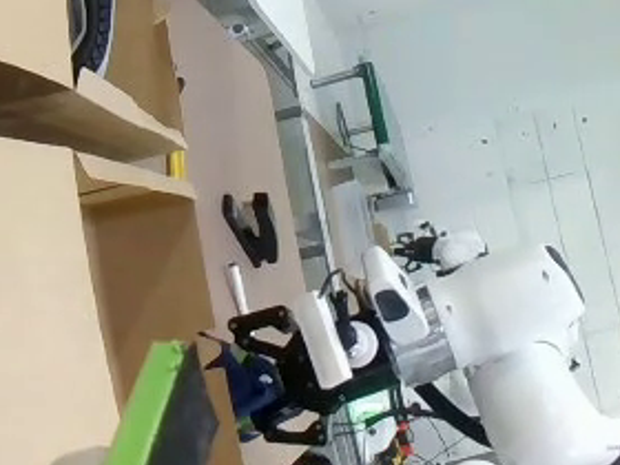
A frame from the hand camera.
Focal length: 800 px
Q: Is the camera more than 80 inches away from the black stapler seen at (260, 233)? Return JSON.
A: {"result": false}
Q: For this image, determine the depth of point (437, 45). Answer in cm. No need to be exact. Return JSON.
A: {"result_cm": 367}
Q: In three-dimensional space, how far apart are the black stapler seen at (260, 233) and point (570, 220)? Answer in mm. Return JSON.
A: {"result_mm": 2718}
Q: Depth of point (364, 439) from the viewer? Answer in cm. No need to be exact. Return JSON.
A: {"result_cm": 226}
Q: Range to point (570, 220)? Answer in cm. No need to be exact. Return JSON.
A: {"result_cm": 345}
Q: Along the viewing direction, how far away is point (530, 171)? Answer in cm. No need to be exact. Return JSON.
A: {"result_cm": 352}
